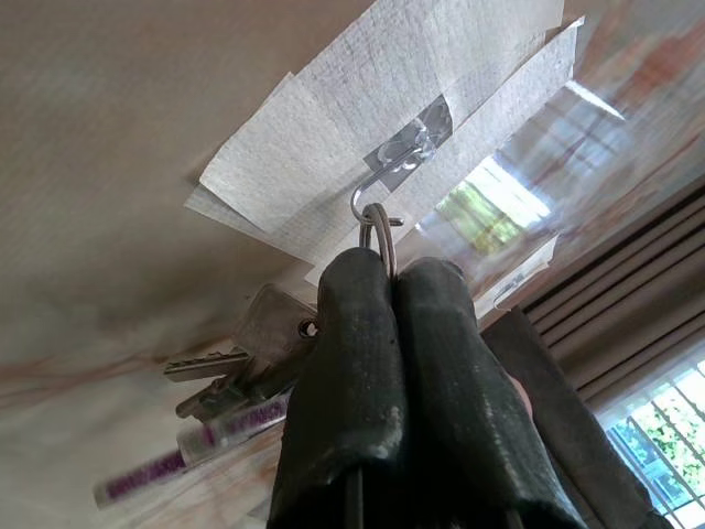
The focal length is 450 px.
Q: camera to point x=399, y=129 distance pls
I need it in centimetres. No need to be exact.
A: 11 centimetres.
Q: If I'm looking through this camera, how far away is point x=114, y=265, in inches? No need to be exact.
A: 4 inches.
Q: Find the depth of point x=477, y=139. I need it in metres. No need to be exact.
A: 0.14 metres.
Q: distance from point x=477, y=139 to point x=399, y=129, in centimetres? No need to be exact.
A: 4 centimetres.
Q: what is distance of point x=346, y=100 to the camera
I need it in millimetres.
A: 94 millimetres.
